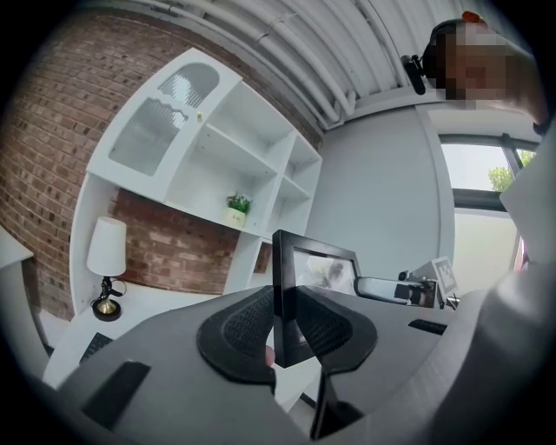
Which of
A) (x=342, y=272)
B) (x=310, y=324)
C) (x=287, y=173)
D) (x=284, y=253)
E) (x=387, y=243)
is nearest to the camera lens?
(x=310, y=324)

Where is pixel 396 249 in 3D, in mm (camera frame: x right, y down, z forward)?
(713, 170, 655)

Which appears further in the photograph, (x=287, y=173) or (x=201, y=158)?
(x=287, y=173)

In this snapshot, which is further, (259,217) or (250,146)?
(250,146)

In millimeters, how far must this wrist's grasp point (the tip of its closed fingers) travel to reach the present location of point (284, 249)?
29

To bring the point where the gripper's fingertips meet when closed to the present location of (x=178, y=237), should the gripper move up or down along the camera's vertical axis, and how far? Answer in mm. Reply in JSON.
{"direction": "down", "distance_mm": 33}

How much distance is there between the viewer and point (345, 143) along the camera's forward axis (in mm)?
1144

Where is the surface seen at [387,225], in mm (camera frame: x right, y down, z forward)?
(702, 26, 731)

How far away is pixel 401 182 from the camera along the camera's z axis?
71.5 cm

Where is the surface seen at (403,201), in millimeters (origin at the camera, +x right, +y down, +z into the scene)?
(815, -137, 688)

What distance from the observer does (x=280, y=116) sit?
24.10 inches

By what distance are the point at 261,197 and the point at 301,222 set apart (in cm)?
30.1

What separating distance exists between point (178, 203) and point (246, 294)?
0.673m

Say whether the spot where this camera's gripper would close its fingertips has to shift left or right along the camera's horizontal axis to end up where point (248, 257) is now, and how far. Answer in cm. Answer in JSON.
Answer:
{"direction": "left", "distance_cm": 17.2}

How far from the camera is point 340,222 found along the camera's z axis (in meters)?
0.972

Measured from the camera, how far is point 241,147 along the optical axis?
0.494 m

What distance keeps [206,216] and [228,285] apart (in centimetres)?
45.9

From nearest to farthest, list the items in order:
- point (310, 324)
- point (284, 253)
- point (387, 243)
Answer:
point (310, 324) < point (284, 253) < point (387, 243)

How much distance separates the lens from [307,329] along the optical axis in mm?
90

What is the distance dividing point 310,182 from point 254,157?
0.460 metres

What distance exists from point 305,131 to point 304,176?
660mm

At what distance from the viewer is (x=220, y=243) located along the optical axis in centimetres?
76.3

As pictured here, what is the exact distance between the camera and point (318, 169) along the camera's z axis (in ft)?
2.838

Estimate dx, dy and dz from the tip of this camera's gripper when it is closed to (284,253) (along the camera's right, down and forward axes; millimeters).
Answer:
(-5, -24, 8)

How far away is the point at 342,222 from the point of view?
0.964 m

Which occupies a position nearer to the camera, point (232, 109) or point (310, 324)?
point (310, 324)

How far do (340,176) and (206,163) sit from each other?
104.8cm
